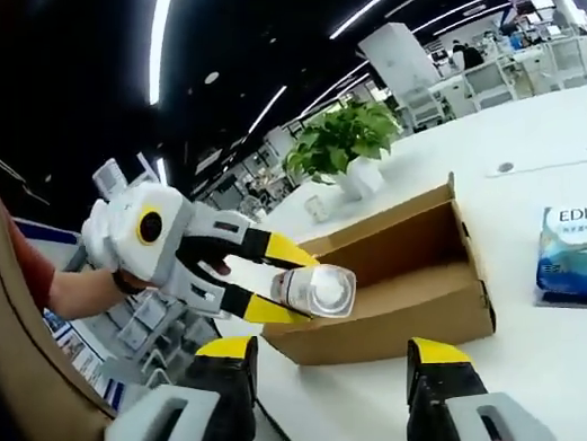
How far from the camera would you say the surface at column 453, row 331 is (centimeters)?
It's roughly 17.5cm from the lens.
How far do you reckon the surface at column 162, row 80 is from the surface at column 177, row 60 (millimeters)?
About 303mm.
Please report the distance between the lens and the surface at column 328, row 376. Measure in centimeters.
Somewhere near 27.3cm.
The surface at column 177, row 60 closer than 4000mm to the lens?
Yep.
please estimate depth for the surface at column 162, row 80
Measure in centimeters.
The surface at column 162, row 80 sits about 218.8cm away.
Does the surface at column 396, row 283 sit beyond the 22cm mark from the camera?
Yep.
